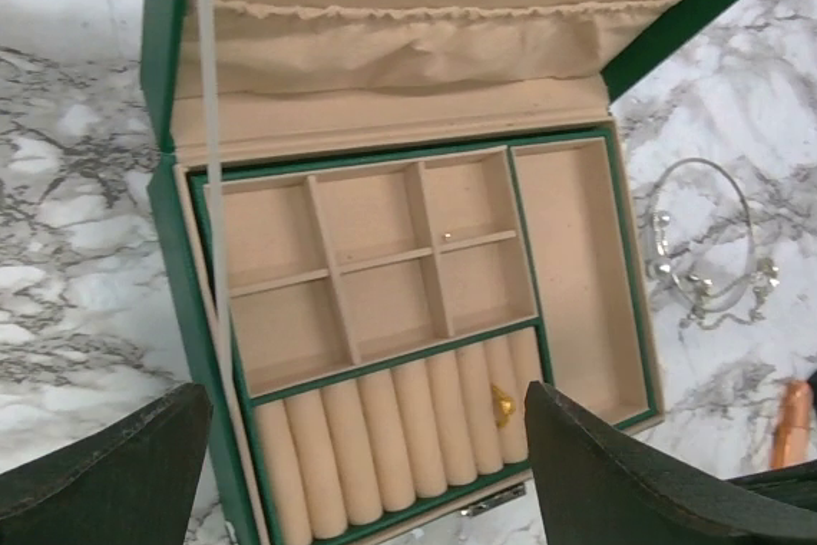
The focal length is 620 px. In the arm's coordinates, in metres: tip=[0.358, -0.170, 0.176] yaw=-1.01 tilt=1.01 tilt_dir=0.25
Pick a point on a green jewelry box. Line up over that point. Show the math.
Green jewelry box: at (422, 142)
Where the gripper would land: (257, 383)
Offset right in the picture ≈ 0.068 m
Offset up in the picture ≈ 0.103 m
Picture right, in the arm's axes = (cos(yaw), sin(yaw)) = (cos(-1.01), sin(-1.01)) = (0.532, -0.847)
Picture up, in the arm's axes = (-sin(yaw), cos(yaw)) = (0.847, 0.532)
Move = offset right × picture right + offset up × picture up = 0.068 × (0.532, -0.847) + 0.103 × (0.847, 0.532) = (0.123, -0.003) m
Target = tip + move = (0.358, -0.170) + (0.123, -0.003) = (0.481, -0.173) m
Distance to move = √(0.123² + (-0.003)²) = 0.123 m
Lined up before moving (within 0.02 m)? 0.123 ≥ 0.02, so no
